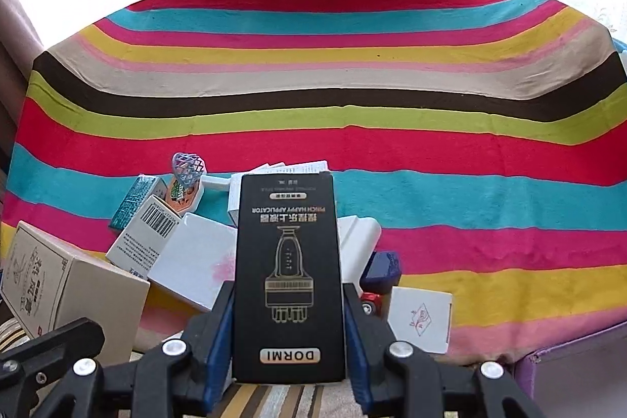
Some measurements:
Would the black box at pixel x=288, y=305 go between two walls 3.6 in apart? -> Yes.
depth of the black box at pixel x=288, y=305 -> 4.1 in.
